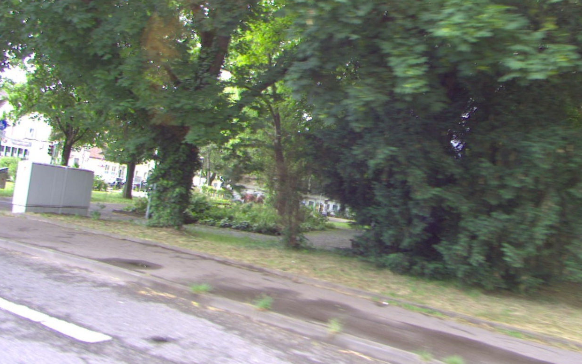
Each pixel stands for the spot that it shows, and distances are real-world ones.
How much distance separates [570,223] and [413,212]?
260 cm

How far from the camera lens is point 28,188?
12.2 meters

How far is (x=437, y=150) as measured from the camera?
7.24m

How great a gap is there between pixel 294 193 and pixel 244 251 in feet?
5.95

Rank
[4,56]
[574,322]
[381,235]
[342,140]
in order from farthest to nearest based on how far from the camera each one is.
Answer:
[4,56] → [381,235] → [342,140] → [574,322]

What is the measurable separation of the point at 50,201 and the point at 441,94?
1100 centimetres

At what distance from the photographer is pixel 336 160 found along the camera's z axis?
10.7 m

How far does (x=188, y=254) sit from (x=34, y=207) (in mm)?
5802

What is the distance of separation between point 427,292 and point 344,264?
2.34 meters

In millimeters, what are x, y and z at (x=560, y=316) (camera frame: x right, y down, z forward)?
(4125, 1979, 6732)

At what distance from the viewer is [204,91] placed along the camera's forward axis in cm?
1150

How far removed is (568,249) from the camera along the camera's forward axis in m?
6.55

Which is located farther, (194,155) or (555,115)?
(194,155)

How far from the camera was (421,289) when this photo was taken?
26.3 feet

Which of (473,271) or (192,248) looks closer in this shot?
(473,271)

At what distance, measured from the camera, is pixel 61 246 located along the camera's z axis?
8141 mm

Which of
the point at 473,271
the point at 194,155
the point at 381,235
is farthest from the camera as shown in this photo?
the point at 194,155

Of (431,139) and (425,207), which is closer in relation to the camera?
(425,207)

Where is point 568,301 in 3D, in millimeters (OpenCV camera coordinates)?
(4919, 2037, 7787)

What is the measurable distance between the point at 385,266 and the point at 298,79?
4.76m

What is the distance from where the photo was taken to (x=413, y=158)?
25.1 ft

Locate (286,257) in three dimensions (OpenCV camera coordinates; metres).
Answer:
(-0.09, 1.60, 10.20)

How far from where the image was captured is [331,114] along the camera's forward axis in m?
6.52
